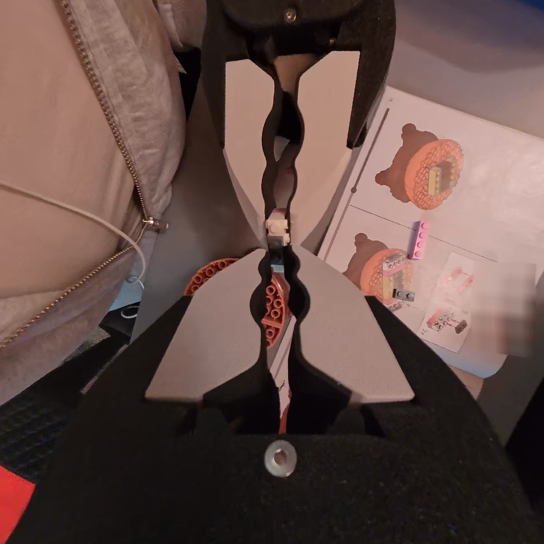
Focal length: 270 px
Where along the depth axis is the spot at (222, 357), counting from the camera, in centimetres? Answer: Approximately 7.3 centimetres.
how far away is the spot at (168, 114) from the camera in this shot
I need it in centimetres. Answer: Approximately 20.9 centimetres.
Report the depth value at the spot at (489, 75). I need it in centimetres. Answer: Approximately 20.3 centimetres.
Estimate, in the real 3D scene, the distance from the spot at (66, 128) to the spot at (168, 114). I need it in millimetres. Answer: Approximately 81 millimetres.
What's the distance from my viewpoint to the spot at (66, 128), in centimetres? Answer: Approximately 14.8 centimetres.
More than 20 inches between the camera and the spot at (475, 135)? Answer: No.
